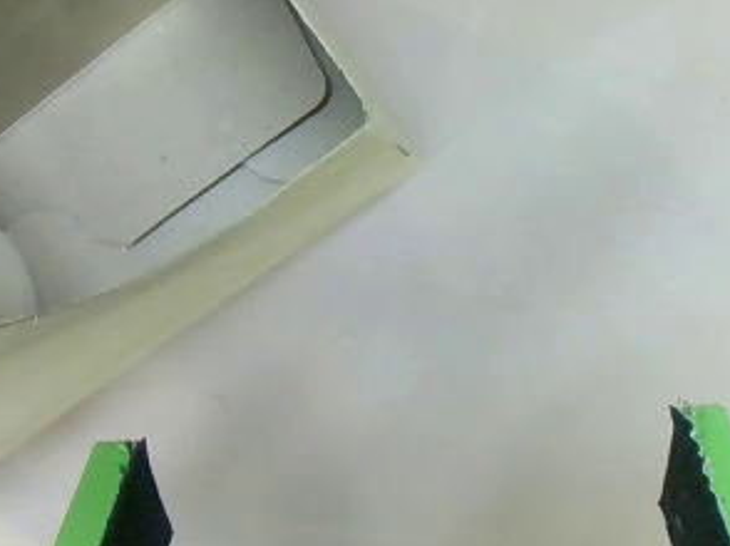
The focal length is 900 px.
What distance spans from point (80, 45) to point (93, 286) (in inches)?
2.79

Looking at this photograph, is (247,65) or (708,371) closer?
(708,371)

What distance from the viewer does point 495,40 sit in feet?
0.78

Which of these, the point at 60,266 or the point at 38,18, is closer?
the point at 38,18

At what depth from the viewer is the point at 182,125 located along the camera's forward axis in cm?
25.4

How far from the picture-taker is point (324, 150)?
24.6 centimetres

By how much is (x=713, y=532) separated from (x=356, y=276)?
0.15 meters

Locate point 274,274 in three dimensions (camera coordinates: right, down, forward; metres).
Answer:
(-0.025, 0.000, 0.250)

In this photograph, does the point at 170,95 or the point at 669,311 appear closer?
the point at 669,311

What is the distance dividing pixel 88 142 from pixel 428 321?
114mm

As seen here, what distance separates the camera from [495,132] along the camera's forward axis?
9.39 inches

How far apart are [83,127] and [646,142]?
0.536ft

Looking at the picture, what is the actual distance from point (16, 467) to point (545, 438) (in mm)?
161

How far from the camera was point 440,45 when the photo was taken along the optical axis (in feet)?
0.79

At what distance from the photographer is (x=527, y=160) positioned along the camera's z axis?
237 mm

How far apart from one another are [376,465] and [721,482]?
140mm

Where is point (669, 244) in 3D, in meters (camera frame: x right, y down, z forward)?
(0.081, -0.007, 0.230)

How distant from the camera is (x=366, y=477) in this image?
0.804 feet

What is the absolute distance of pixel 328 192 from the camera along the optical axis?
0.683 ft

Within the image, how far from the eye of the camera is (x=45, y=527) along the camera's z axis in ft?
0.86

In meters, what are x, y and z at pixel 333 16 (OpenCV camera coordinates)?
(-0.009, -0.072, 0.247)
